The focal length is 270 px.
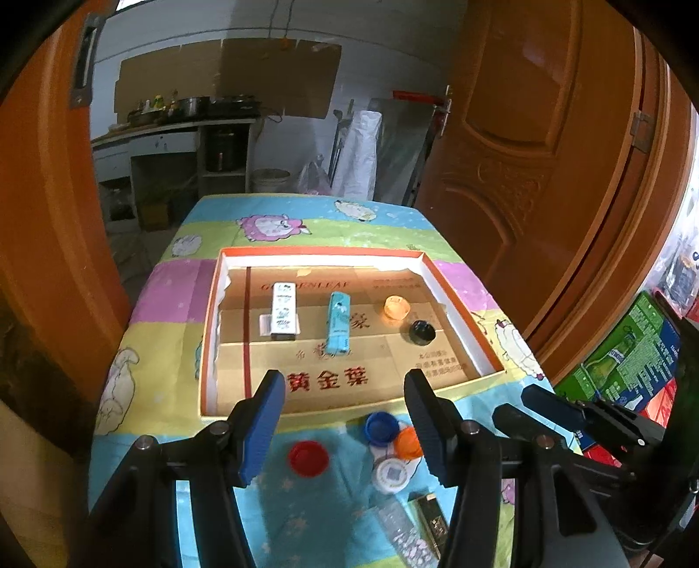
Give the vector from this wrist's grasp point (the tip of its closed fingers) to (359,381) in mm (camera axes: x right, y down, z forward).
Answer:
(13, 39, 121)

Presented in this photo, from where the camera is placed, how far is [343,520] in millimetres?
155

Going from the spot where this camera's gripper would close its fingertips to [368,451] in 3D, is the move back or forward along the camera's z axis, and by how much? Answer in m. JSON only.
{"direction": "forward", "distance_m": 0.071}

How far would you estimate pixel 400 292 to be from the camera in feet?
1.190

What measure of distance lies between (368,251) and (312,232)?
124 mm

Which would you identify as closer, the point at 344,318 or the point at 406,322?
the point at 344,318

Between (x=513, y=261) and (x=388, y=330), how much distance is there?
55.4cm

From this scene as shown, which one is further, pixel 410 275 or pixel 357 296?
pixel 410 275

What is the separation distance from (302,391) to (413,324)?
148 millimetres

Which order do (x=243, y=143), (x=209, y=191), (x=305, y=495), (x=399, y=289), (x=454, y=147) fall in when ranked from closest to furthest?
(x=305, y=495)
(x=399, y=289)
(x=454, y=147)
(x=243, y=143)
(x=209, y=191)

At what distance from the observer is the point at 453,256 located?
500 mm

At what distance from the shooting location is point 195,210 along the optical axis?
46.2 centimetres

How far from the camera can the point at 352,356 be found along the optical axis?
0.270 m

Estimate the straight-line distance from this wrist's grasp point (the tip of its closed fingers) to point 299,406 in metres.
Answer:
0.113

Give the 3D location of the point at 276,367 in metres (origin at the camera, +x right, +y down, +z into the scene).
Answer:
(-0.066, 0.059, 0.243)

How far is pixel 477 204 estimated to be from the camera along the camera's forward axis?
30.36 inches

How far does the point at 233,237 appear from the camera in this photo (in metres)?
0.404

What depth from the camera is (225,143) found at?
1330mm

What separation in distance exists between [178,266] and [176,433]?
0.239 m

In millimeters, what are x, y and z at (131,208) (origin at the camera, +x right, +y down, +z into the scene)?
(-1546, -695, 1374)

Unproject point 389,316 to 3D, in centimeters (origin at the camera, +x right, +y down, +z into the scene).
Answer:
(5.2, 1.3, 31.7)

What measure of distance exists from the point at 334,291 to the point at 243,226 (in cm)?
22.7

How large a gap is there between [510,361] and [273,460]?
31.4 centimetres

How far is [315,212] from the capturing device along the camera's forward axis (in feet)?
1.700

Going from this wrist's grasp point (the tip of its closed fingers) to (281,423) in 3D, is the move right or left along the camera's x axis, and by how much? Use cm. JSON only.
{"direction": "left", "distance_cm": 5.0}

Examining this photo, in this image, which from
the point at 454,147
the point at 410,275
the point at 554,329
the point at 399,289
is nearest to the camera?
the point at 399,289

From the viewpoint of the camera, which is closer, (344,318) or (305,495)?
(305,495)
